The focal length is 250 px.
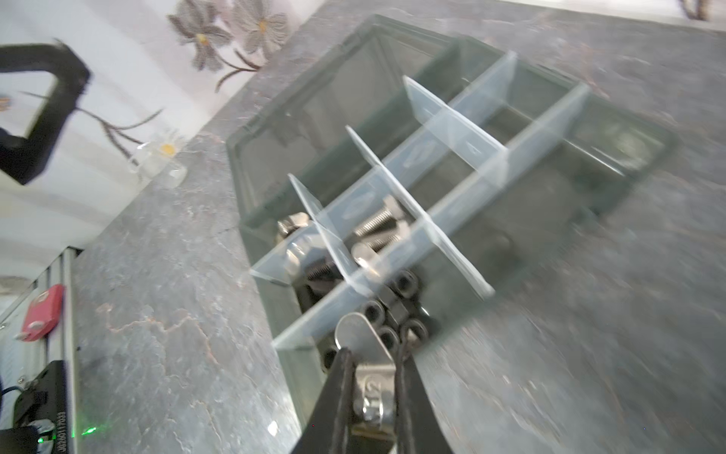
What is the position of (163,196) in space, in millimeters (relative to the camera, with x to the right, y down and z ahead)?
(-350, -38, 435)

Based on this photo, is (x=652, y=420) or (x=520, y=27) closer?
(x=652, y=420)

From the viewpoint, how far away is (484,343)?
0.19 metres

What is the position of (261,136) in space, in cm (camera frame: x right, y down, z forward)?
(-16.7, -12.2, 39.8)

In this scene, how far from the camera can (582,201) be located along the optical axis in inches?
8.00

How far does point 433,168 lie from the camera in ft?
0.84

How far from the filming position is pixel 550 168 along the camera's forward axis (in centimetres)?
21.8

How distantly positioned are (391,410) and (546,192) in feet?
0.70

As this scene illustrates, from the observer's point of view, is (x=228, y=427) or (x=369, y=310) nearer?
(x=369, y=310)

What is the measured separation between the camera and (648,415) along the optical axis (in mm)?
149

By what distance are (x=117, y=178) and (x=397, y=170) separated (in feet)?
1.76

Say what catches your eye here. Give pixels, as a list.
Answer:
- clear divider (314, 320)

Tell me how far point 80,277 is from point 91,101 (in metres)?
0.27

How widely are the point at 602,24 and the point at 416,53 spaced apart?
198 millimetres

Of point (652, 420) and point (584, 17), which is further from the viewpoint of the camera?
point (584, 17)

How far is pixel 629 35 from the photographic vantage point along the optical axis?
25.2 centimetres

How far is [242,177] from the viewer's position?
36.5 centimetres

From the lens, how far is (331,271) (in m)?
0.24
